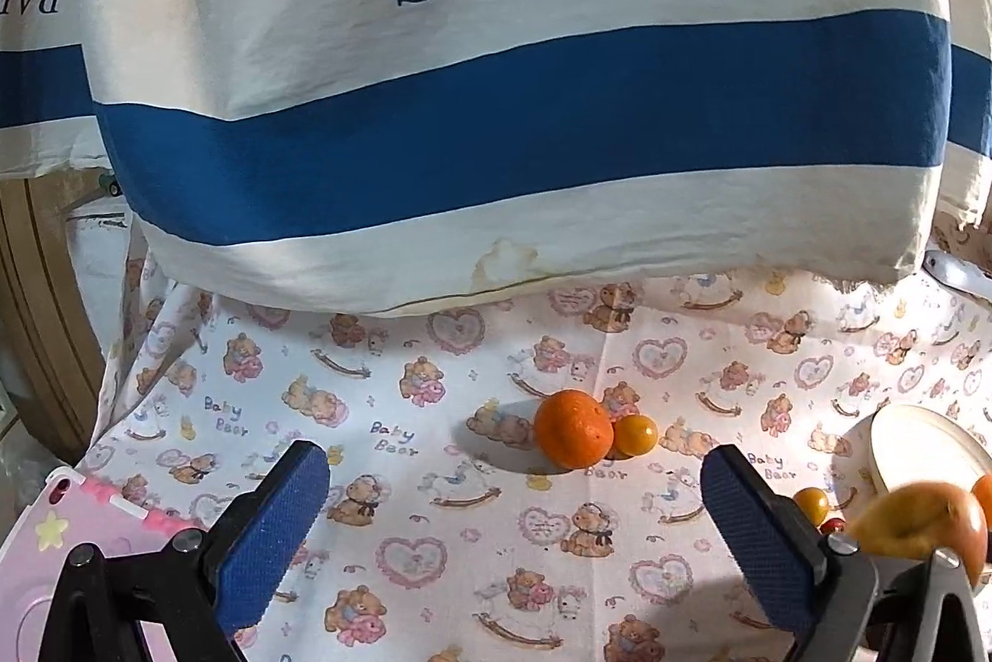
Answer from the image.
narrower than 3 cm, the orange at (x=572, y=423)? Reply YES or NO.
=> NO
